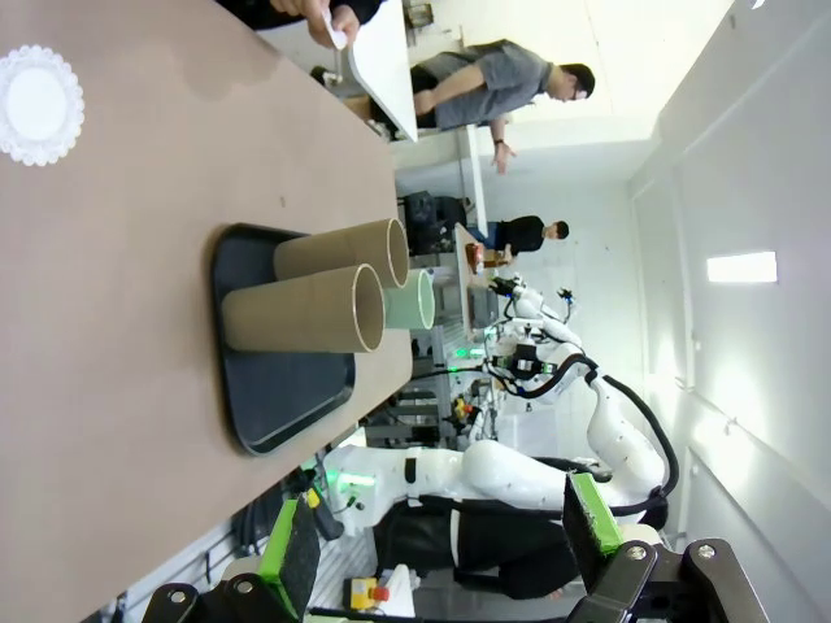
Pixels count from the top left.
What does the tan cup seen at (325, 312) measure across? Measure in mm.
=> 72 millimeters.
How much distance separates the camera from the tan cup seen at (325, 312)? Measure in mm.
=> 426 millimeters.
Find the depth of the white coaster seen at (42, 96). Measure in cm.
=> 24.5 centimeters.
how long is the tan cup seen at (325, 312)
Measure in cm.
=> 17.0 centimeters.
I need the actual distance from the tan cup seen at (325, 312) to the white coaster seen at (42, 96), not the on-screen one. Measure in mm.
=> 312 millimeters.
